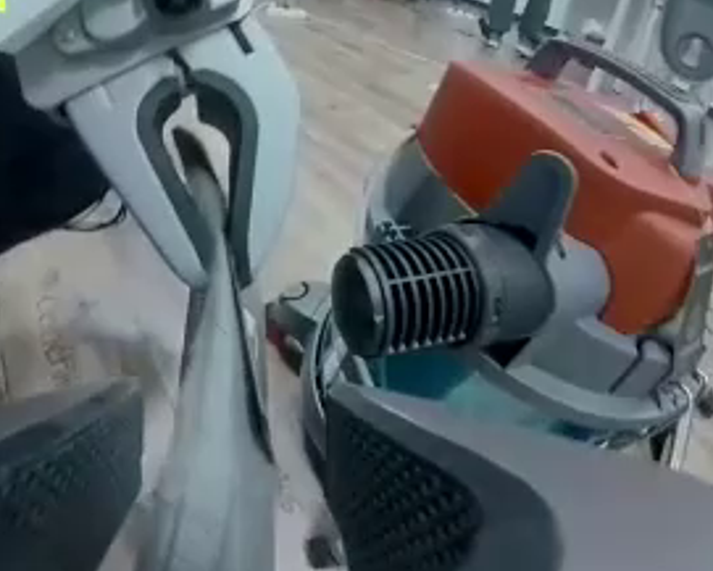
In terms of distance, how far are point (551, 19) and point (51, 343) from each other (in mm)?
4466

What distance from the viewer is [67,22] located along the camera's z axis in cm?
10.5

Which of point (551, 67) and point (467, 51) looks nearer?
point (551, 67)

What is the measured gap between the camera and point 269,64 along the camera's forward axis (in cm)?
14.8

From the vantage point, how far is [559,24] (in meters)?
3.27

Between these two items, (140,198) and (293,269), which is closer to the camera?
(140,198)

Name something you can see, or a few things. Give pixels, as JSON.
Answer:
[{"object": "inlet", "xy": [435, 288]}]

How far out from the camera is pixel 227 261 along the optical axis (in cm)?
16.4

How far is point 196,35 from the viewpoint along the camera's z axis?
13.0 centimetres

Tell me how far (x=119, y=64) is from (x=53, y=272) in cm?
52.8

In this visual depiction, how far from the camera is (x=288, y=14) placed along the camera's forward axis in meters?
1.84

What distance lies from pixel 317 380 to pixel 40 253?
477mm

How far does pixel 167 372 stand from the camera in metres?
0.47

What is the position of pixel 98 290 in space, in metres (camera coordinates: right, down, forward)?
(-0.371, 0.022, 0.508)

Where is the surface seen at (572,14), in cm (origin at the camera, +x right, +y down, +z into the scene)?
(214.8, -230.9, 312.8)

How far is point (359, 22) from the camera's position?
79.66 inches

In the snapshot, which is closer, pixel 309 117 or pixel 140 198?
pixel 140 198

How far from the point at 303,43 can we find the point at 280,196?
1692 millimetres
